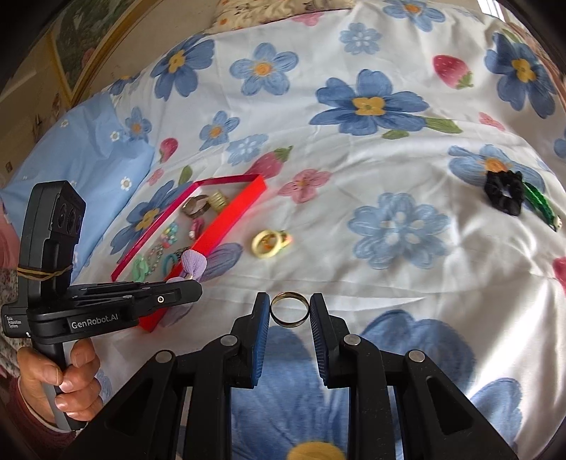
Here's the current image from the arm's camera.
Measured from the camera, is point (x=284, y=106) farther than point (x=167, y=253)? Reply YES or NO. YES
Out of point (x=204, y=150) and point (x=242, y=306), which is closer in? That's point (x=242, y=306).
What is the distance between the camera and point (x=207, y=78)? 459 millimeters from the camera.
